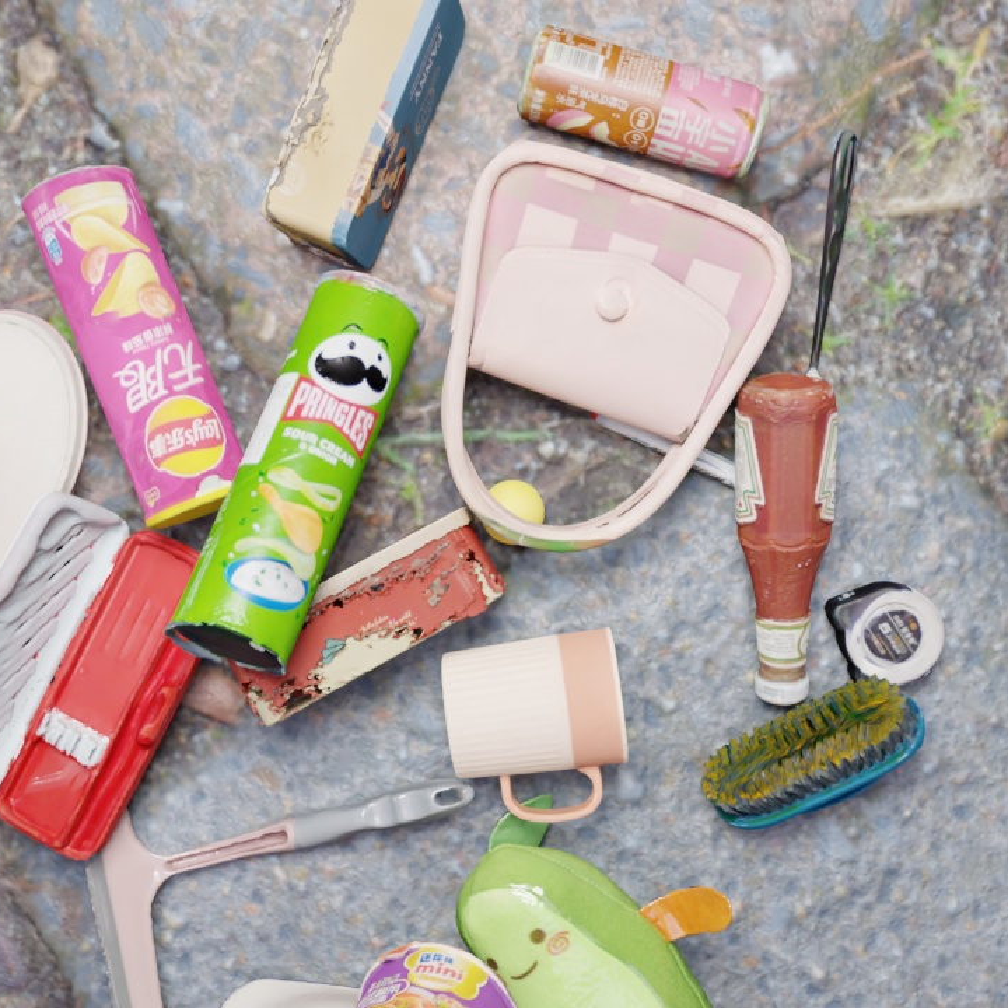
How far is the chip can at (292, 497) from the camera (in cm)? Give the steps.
Opposite edges: (389, 286), (223, 661)
Actual span across the line of sight ≈ 23.8 cm
Apparent span = √((389 − 223)² + (661 − 286)²) = 410 px
Focal length ≈ 1280 px
Depth = focal length × actual span ÷ apparent span = 1280 × 23.8 ÷ 410 = 74.3 cm
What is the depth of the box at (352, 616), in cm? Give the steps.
Opposite edges: (239, 685), (485, 552)
Actual span across the line of sight ≈ 17.1 cm
Apparent span = √((485 − 239)² + (685 − 552)²) = 280 px
Depth = focal length × actual span ÷ apparent span = 1280 × 17.1 ÷ 280 = 78.2 cm
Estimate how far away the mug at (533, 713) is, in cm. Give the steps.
Opposite edges: (541, 636), (542, 824)
Actual span across the line of sight ≈ 11.6 cm
Apparent span = √((542 − 541)² + (824 − 636)²) = 188 px
Depth = focal length × actual span ÷ apparent span = 1280 × 11.6 ÷ 188 = 79.0 cm
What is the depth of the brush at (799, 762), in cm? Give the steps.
Opposite edges: (709, 802), (918, 705)
Actual span across the line of sight ≈ 14.5 cm
Apparent span = √((918 − 709)² + (802 − 705)²) = 230 px
Depth = focal length × actual span ÷ apparent span = 1280 × 14.5 ÷ 230 = 80.7 cm
